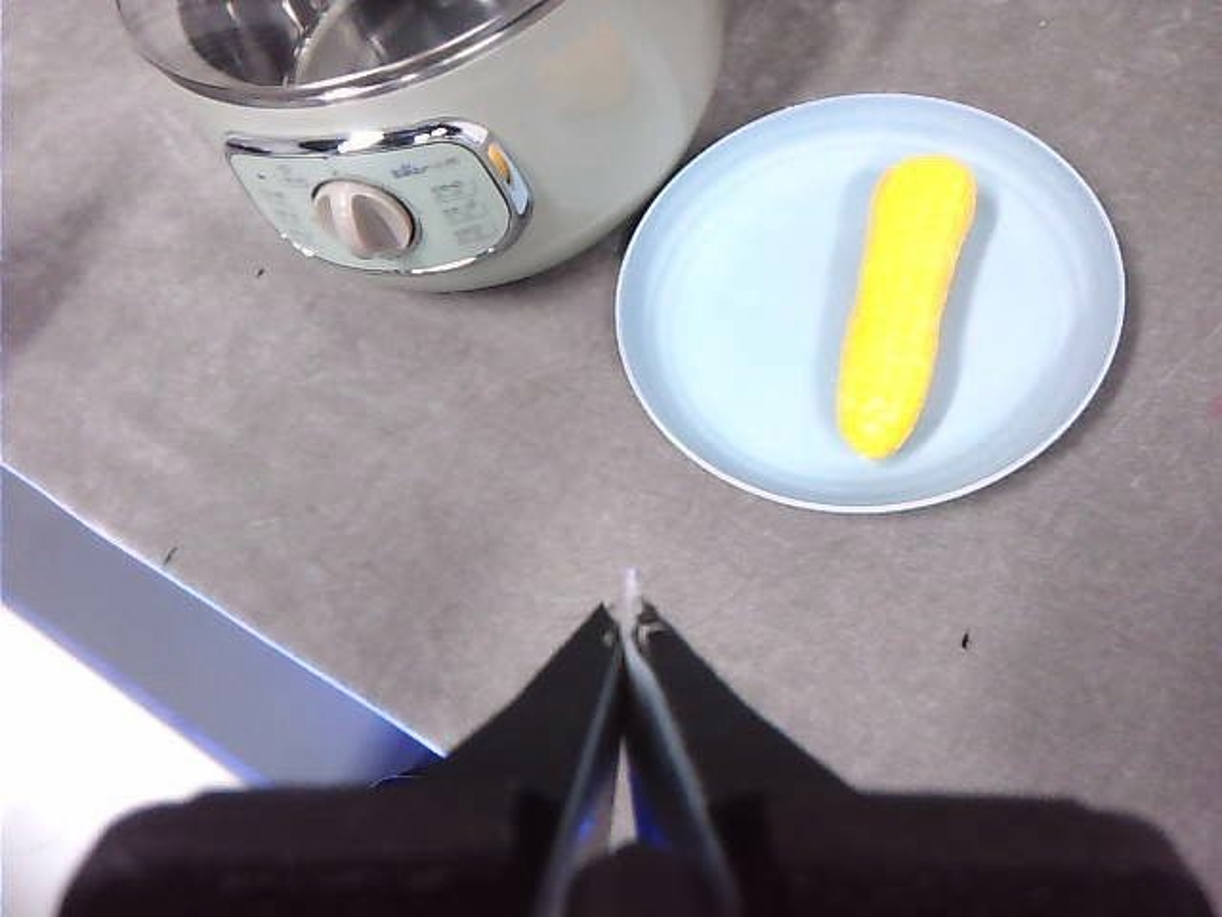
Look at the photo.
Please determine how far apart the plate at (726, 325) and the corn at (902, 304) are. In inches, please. Approximately 3.1 in.
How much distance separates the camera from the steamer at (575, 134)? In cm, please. It's roughly 34.3 cm from the lens.
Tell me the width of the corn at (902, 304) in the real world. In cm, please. 3.3 cm, roughly.
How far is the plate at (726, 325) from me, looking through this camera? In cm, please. Its depth is about 38.2 cm.
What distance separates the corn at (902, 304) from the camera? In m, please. 0.333 m from the camera.
